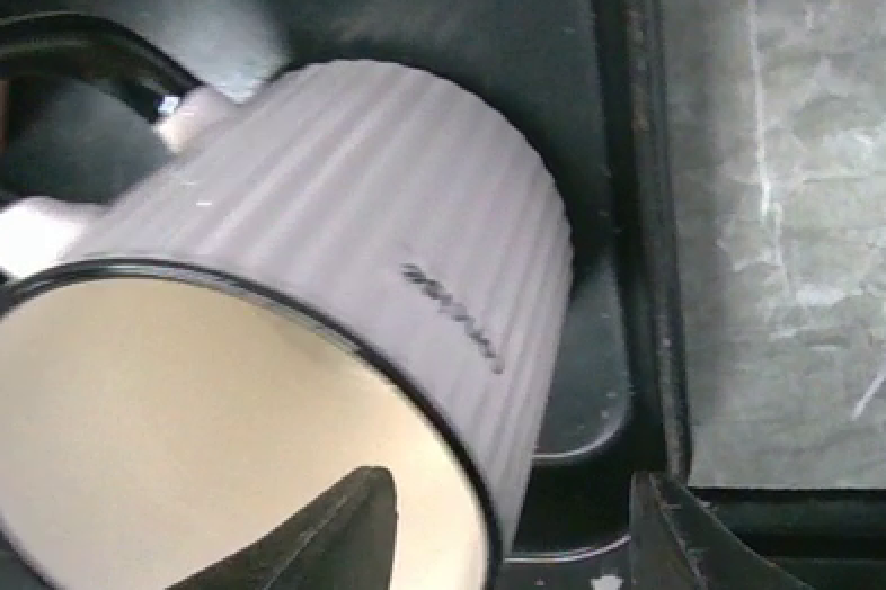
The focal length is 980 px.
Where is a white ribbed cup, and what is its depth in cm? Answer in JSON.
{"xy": [183, 363], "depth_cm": 15.1}
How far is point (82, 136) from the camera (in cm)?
22.6
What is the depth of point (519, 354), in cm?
16.2
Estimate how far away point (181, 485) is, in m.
0.166
